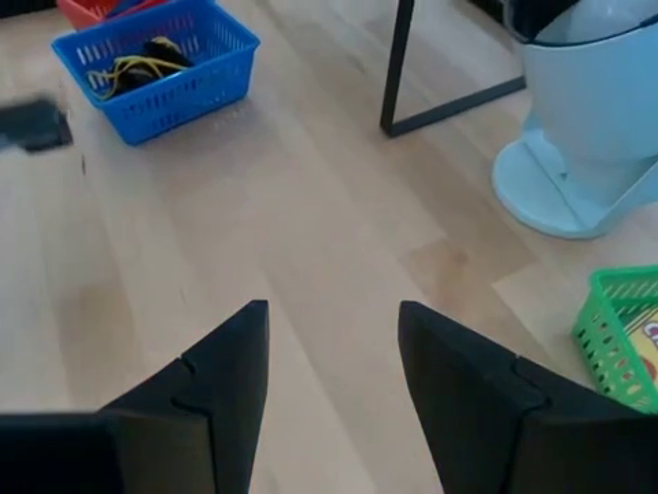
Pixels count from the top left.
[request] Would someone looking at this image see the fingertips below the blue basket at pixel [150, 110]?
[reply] Yes.
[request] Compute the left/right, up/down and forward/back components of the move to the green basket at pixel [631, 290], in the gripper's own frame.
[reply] Right by 18.9 cm, then down by 6.3 cm, then forward by 14.4 cm.
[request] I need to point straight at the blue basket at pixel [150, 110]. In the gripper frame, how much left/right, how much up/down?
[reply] Left by 13.7 cm, then up by 3.0 cm.
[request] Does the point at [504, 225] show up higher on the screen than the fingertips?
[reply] Yes.
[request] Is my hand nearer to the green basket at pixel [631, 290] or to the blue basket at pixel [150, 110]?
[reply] The green basket.
